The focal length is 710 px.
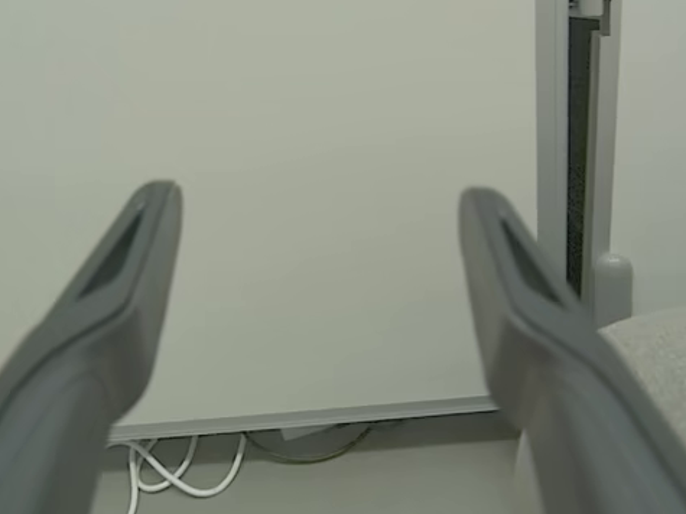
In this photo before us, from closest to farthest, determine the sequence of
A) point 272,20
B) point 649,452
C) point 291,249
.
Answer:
point 649,452 < point 272,20 < point 291,249

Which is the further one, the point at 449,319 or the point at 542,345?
the point at 449,319

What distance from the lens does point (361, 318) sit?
0.767 metres

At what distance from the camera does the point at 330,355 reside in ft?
2.586

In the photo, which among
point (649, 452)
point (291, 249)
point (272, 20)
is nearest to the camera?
point (649, 452)

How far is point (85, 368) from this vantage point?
77mm

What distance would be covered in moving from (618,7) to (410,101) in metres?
0.206

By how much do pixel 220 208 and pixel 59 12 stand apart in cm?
23.8

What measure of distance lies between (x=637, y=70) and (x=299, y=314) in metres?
0.415

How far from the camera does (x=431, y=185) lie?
70.1 cm

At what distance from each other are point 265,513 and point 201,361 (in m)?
0.178

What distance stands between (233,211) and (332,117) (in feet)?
0.459

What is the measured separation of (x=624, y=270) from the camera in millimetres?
744

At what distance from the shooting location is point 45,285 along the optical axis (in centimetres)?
74.0

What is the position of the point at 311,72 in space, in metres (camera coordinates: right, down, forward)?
(-0.031, -0.172, 0.648)

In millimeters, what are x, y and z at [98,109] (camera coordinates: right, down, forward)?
(-235, -141, 660)

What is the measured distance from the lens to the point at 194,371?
79.4 centimetres

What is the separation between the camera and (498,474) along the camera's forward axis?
820 mm

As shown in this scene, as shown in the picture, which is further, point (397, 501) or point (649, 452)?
point (397, 501)

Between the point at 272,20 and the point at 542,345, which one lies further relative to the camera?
the point at 272,20

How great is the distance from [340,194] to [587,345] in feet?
2.064

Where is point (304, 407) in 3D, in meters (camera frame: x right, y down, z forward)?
(-0.045, 0.167, 0.818)

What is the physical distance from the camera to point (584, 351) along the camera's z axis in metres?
0.078
